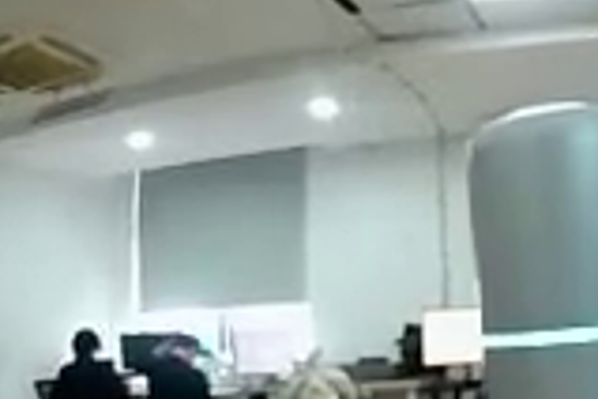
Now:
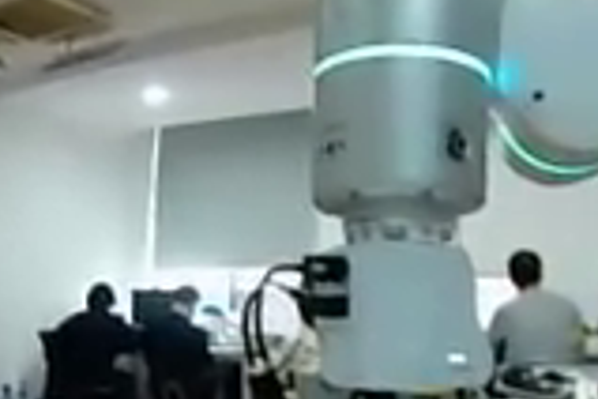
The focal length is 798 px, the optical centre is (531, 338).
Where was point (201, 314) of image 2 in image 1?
[198, 357]
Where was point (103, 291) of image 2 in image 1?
[87, 336]
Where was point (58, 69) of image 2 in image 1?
[45, 119]
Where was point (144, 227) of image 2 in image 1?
[128, 271]
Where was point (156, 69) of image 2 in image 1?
[142, 115]
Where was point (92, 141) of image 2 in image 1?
[75, 186]
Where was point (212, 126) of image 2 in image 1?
[194, 168]
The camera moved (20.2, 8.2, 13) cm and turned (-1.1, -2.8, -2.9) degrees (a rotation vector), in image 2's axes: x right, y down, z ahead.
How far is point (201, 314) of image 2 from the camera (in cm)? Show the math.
Match in image 1: (198, 357)
Lens distortion: too large to triangulate
Estimated depth ≈ 517.1 cm
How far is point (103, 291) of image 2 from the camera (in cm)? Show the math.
Match in image 1: (87, 336)
Lens distortion: too large to triangulate
Estimated depth ≈ 510.3 cm
